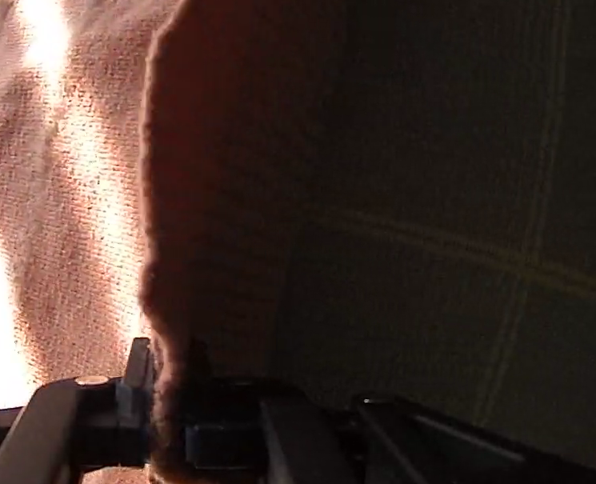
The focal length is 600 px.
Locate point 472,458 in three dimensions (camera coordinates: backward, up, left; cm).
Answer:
(-8.4, -3.2, -2.8)

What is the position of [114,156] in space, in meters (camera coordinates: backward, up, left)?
(-0.254, 0.038, 0.081)

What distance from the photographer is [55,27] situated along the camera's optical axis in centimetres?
28.5

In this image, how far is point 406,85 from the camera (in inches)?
7.94

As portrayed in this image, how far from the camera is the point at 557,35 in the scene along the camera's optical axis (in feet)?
0.604

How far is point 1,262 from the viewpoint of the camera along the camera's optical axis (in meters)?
0.280

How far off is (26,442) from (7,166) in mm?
247

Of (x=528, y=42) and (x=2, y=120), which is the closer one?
(x=528, y=42)

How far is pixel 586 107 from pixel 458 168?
0.163ft

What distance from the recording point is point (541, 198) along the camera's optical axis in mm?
180

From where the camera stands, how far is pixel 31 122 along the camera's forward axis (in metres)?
0.281

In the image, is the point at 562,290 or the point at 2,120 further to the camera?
the point at 2,120

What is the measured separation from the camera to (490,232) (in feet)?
0.605

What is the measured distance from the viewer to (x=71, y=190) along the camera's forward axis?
0.865 ft

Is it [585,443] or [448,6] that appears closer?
[585,443]

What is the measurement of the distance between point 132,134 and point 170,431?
176mm

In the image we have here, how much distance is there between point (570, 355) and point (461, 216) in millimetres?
57

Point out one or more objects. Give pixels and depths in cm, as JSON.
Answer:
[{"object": "salmon-pink knitted sweater", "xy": [90, 89], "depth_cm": 26.6}, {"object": "grey-green checked bedspread", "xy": [482, 121], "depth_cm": 19.0}]
